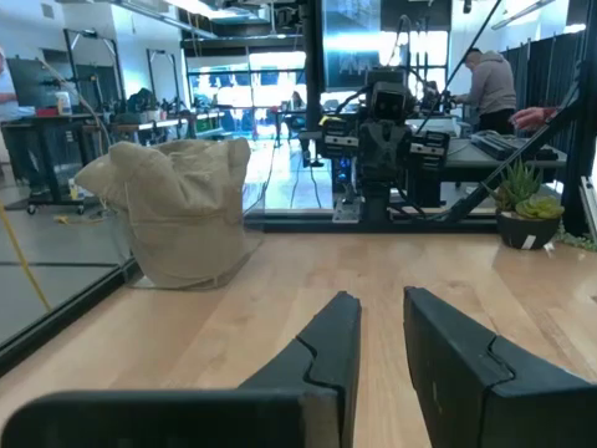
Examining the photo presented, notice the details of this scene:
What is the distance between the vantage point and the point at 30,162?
465.2cm

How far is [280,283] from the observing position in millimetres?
573

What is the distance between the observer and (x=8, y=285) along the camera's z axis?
2.774m

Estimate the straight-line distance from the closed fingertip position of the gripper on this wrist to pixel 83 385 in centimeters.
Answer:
37.9

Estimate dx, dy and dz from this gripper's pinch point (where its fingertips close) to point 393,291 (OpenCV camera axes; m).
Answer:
(0.105, 0.070, 0.417)

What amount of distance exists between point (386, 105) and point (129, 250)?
0.422m

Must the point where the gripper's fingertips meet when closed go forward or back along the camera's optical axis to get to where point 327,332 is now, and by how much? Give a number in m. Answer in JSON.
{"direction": "back", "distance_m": 0.031}

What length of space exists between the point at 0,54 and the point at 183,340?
16.967ft

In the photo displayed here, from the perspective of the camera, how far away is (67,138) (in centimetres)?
467.6

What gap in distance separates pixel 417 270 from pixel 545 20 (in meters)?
4.543

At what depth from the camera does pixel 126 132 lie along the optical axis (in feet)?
15.580

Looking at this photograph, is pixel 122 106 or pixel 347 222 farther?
pixel 122 106

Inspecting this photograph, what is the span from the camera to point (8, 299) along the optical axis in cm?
259.1

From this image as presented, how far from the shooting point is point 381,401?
0.337 meters

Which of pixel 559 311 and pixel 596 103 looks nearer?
pixel 559 311

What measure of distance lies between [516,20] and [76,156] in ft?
16.579

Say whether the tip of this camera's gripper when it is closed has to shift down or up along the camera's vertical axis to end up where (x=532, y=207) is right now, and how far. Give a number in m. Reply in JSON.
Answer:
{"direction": "up", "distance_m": 0.048}

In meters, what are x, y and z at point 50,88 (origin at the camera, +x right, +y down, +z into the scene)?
(-2.595, -1.421, 4.514)

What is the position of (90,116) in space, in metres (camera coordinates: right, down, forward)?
(-2.180, -1.134, 4.483)

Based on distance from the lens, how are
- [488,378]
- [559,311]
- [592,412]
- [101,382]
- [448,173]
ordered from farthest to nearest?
1. [448,173]
2. [559,311]
3. [101,382]
4. [488,378]
5. [592,412]

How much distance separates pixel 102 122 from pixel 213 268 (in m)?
4.630

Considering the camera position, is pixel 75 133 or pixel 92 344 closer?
pixel 92 344

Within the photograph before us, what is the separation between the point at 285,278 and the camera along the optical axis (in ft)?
1.922

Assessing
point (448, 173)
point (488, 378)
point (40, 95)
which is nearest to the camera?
point (488, 378)

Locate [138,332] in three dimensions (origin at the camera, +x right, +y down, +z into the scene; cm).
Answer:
(-17.8, 12.3, 47.1)

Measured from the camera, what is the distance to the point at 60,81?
14.750 feet

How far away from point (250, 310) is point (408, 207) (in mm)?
457
